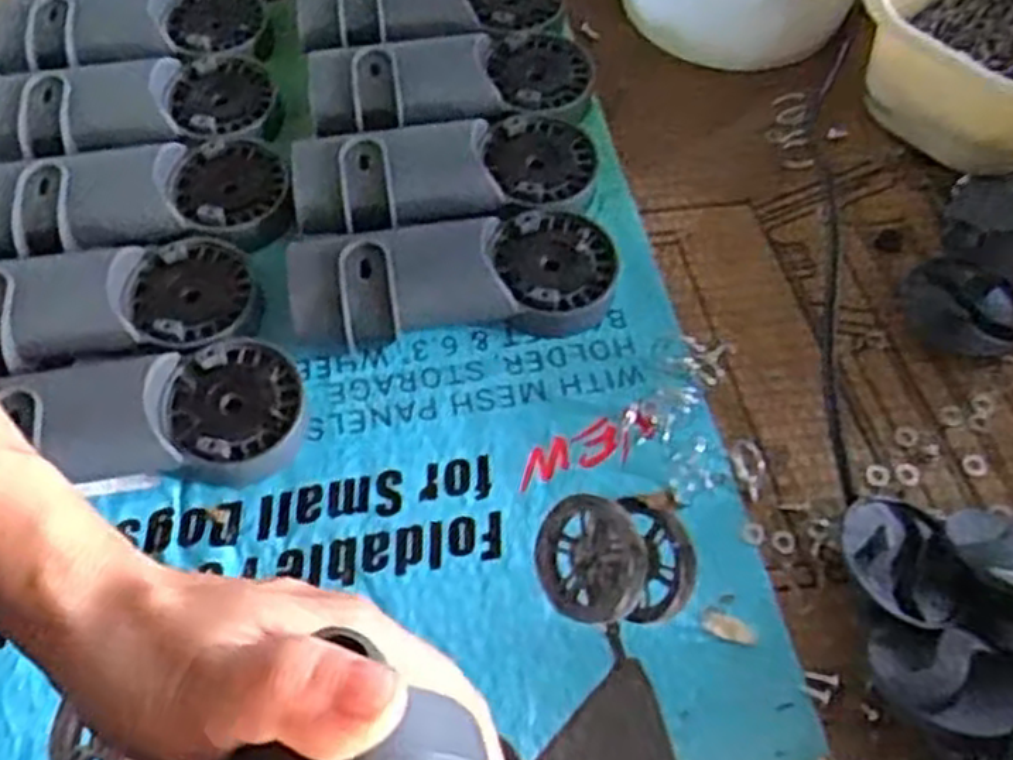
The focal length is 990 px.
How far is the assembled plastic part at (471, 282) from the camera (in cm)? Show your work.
Edges: (285, 292), (618, 269)
True size ≈ 16.7 cm
Apparent size = √((618 - 285)² + (292 - 269)²) = 334 px
Distance from the camera = focal length × true size / apparent size = 990 × 16.7 / 334 = 49.5 cm
